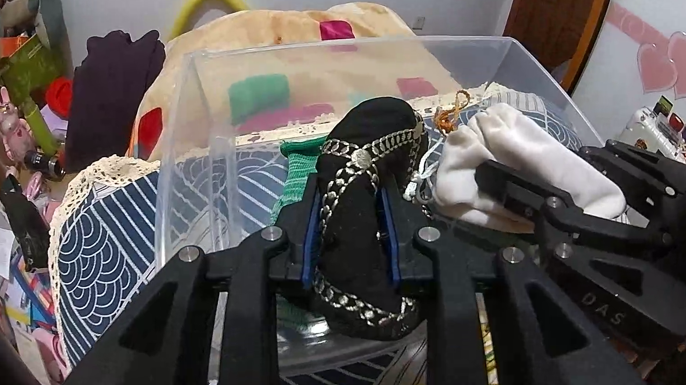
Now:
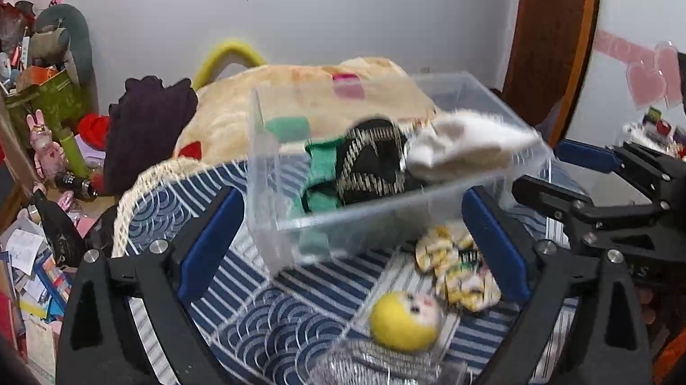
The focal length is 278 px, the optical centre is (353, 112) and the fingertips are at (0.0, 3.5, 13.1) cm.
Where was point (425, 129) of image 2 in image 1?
[467, 137]
